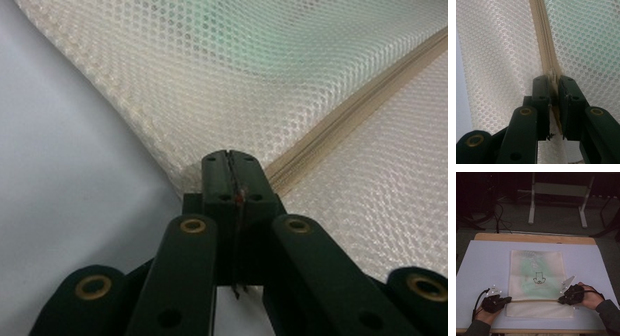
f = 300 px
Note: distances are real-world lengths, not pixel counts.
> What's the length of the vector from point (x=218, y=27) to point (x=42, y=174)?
That's roughly 9.9 cm.
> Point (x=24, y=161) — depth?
9.7 cm from the camera.
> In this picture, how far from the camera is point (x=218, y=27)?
Approximately 14.1 cm.
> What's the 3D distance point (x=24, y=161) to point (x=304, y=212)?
It comes to 9.7 cm.
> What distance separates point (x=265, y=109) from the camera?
12.4 cm.
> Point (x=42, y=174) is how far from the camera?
9.7 cm.
